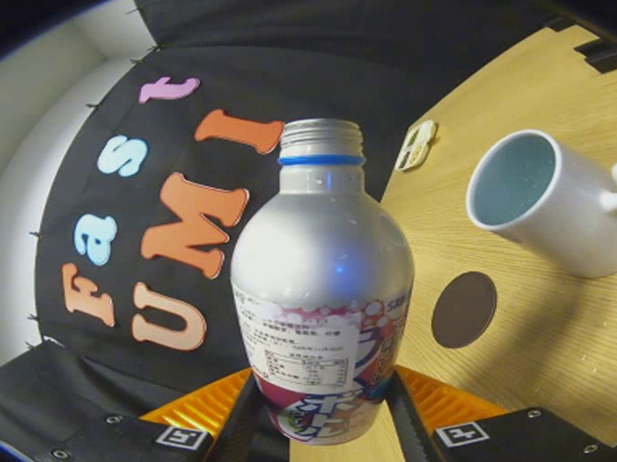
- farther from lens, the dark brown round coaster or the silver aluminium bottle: dark brown round coaster
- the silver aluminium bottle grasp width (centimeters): 6
